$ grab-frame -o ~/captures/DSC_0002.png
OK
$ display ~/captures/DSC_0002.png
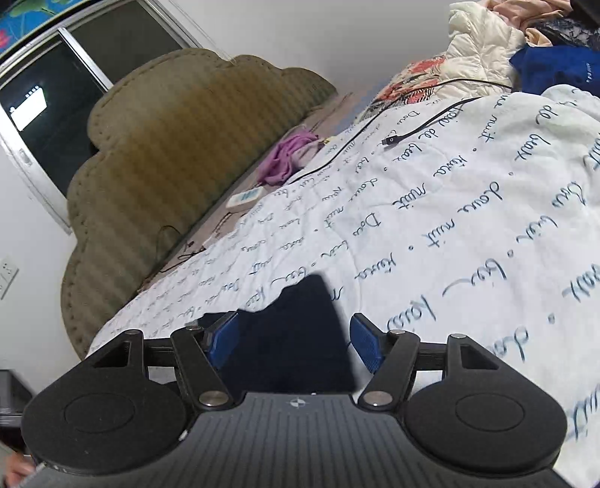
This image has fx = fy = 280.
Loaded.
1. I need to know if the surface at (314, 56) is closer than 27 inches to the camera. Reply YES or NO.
NO
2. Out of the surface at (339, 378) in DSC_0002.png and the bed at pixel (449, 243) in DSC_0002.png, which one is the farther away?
The bed at pixel (449, 243) in DSC_0002.png
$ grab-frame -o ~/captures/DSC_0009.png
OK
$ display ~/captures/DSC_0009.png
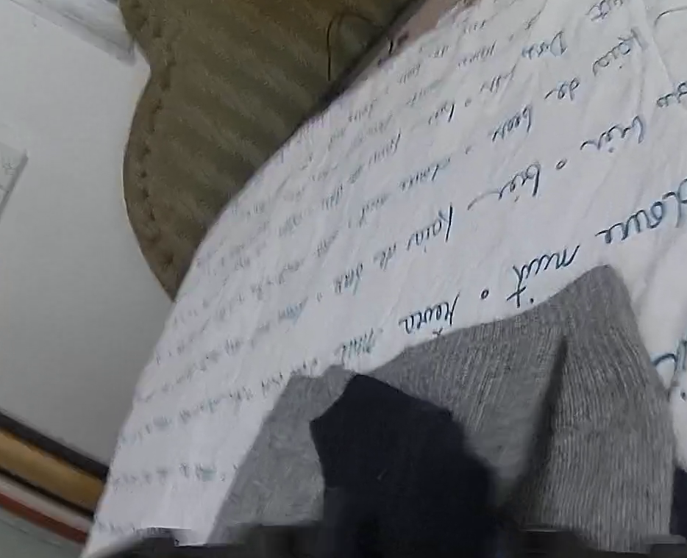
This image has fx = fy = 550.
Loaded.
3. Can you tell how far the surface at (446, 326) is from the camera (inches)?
9.8 inches
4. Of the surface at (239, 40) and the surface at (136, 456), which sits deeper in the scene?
The surface at (239, 40)
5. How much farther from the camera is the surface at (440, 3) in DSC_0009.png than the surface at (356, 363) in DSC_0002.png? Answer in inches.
27.9 inches
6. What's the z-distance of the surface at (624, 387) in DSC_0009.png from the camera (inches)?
5.8 inches
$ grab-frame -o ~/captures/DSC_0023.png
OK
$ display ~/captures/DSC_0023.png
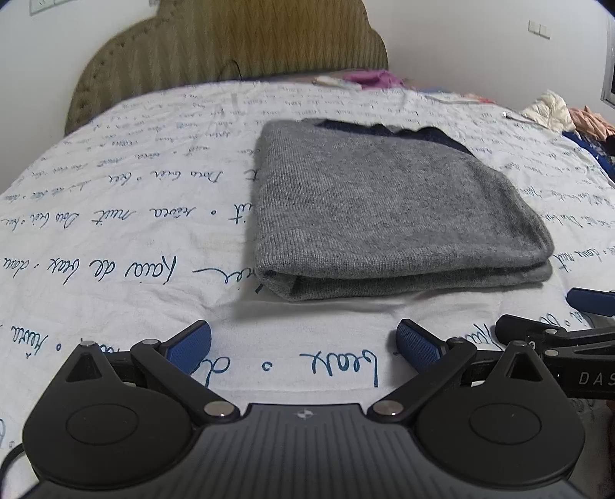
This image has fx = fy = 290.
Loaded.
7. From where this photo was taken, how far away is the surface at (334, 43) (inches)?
50.5 inches
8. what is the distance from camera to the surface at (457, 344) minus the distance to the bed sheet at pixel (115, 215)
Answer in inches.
-4.6 inches
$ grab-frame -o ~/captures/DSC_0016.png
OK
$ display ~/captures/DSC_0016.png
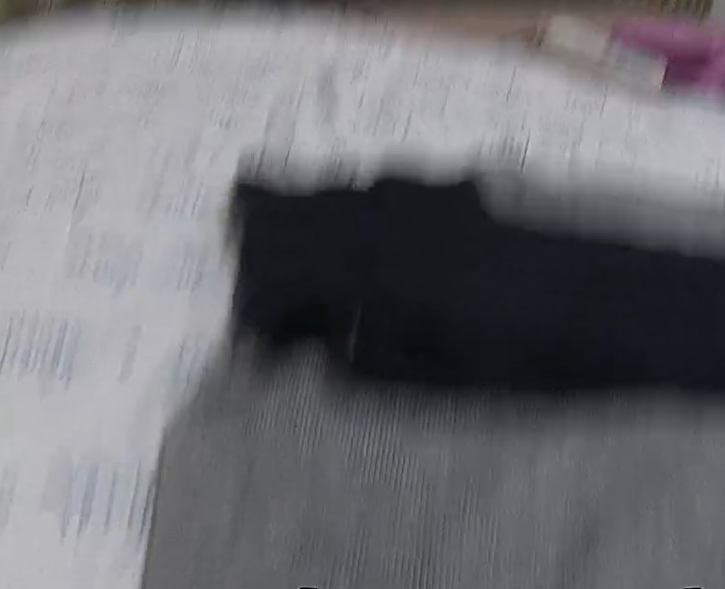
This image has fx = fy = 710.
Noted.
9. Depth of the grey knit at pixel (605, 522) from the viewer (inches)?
7.0 inches
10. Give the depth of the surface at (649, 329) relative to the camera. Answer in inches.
9.8 inches
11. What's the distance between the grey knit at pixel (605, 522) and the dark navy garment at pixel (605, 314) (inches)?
3.8 inches
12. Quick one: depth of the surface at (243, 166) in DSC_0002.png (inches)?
51.1 inches
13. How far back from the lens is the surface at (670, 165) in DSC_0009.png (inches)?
7.2 inches
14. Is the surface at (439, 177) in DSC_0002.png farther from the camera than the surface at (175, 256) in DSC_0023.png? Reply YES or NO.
YES
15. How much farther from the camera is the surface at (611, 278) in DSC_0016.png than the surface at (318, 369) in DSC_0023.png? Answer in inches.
5.9 inches
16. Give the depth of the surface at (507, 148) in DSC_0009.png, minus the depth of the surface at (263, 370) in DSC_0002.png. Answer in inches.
2.1 inches
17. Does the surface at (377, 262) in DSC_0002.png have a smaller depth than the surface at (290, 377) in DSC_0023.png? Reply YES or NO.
NO
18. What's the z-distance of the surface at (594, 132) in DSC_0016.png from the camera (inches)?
18.9 inches
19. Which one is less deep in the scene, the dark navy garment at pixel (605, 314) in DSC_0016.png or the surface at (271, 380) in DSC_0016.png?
The surface at (271, 380) in DSC_0016.png
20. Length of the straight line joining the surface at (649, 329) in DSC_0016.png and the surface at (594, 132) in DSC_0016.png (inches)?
10.6 inches
